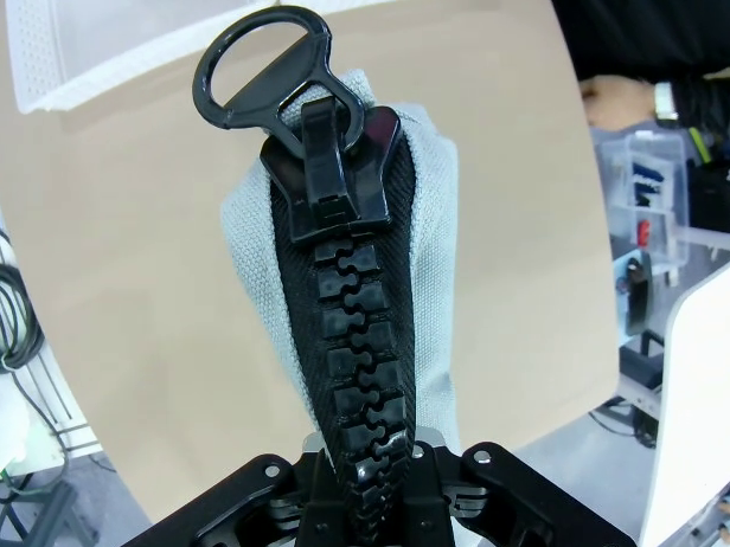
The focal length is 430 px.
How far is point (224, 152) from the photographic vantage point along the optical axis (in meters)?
0.343

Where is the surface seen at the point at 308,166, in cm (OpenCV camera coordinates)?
(-1.1, -2.2, 8.5)

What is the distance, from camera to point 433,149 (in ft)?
0.322

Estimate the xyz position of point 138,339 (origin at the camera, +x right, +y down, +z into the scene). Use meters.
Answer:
(-0.210, 0.060, 0.358)

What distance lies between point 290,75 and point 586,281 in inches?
17.31

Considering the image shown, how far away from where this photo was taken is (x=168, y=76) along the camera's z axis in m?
0.320

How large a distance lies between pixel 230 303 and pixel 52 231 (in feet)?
0.613

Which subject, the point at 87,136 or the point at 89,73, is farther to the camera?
the point at 87,136

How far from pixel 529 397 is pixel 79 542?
1.710 m

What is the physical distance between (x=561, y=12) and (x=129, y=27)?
1.611ft

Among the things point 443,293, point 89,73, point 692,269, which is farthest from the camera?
point 692,269

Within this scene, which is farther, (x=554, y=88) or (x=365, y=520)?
(x=554, y=88)

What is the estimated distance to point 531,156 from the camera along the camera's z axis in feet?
1.303

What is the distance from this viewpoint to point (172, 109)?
1.071ft

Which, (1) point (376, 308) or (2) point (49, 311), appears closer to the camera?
(1) point (376, 308)

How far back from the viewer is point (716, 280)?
49.8cm

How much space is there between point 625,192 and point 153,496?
5.425ft

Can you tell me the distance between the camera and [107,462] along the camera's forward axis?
123.1 centimetres

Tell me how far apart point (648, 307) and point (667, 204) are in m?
0.680

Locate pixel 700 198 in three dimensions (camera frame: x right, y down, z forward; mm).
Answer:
(1386, -322, 1375)

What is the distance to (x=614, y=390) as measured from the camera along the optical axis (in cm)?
48.6

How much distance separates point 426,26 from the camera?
1.158ft

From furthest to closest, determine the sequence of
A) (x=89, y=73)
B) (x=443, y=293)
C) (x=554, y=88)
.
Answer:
(x=554, y=88) → (x=89, y=73) → (x=443, y=293)
